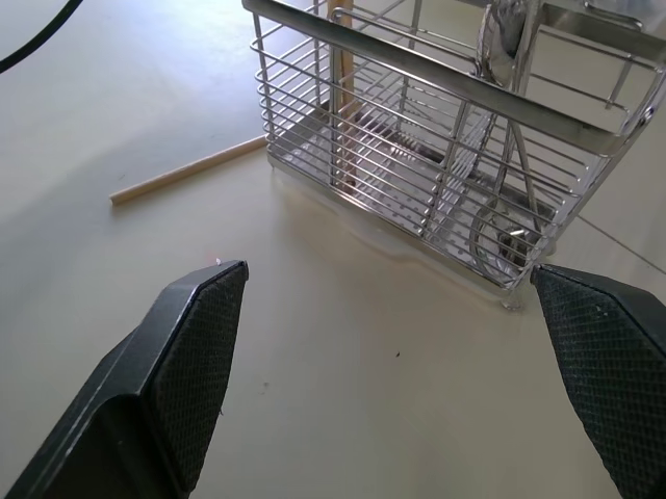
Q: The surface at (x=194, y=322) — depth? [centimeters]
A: Approx. 7.1cm.
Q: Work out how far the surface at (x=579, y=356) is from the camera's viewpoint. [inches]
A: Approx. 3.2in.
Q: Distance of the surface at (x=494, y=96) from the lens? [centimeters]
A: Approx. 16.9cm.
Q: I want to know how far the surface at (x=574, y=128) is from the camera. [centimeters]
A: Approx. 15.9cm.
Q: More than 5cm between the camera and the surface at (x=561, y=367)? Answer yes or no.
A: Yes.
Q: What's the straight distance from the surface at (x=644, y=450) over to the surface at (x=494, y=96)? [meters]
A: Approx. 0.143m.
